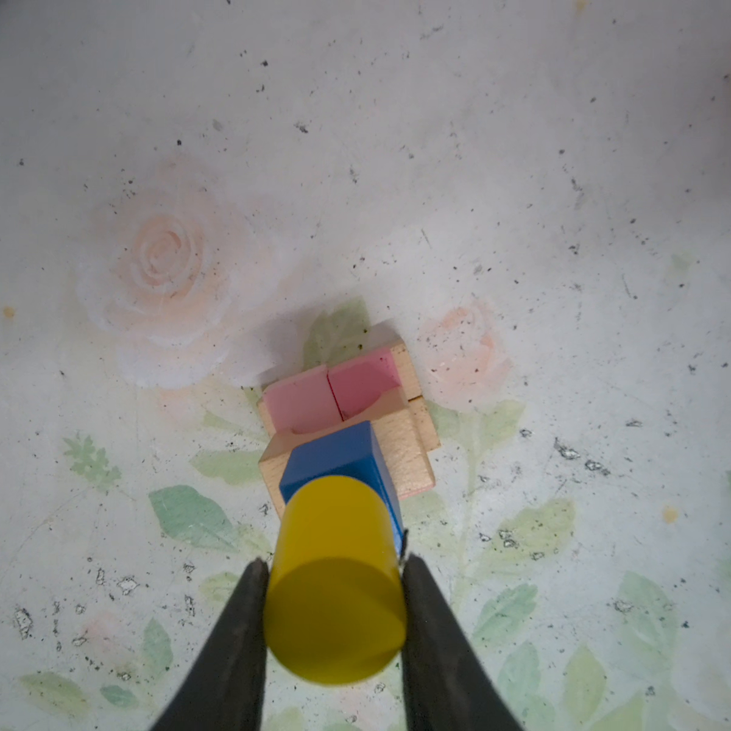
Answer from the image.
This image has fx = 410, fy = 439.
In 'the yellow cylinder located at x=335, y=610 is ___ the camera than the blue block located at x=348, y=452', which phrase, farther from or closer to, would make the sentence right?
closer to

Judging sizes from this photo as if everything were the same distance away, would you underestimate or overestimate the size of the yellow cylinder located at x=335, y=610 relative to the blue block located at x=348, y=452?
overestimate

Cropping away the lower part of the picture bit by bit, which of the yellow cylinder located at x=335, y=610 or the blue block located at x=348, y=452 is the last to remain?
the blue block

